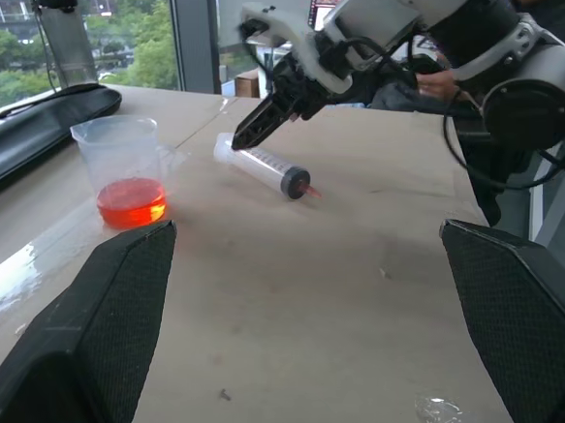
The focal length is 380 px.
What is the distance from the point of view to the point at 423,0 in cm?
28.6

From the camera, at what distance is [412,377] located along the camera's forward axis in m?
0.229

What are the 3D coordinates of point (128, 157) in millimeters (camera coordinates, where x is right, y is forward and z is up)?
(-134, 334, 47)

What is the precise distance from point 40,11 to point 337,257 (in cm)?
60.9

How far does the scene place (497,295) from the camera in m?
0.077

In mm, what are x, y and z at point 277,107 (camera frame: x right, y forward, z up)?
(-5, 377, 101)

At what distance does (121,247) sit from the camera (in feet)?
0.247

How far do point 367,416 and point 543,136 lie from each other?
0.254m

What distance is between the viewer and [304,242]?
0.348 meters

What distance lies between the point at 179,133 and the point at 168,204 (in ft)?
0.742

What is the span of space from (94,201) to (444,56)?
1.205 feet

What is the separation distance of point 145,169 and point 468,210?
31.7 cm

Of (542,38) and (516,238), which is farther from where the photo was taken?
(542,38)

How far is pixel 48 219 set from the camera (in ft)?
1.247

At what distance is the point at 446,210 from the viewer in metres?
0.398

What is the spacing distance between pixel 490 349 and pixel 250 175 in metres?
0.395

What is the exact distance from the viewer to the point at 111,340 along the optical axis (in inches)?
2.50

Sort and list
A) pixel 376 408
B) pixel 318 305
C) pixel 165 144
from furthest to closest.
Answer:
1. pixel 165 144
2. pixel 318 305
3. pixel 376 408

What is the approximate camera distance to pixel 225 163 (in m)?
0.487

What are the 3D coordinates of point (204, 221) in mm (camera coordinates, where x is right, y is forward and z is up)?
(-76, 378, -10)

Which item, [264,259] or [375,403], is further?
[264,259]

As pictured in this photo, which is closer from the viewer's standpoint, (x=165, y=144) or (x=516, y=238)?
(x=516, y=238)

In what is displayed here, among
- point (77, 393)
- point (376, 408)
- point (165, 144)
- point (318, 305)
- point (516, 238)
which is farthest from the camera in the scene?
point (165, 144)
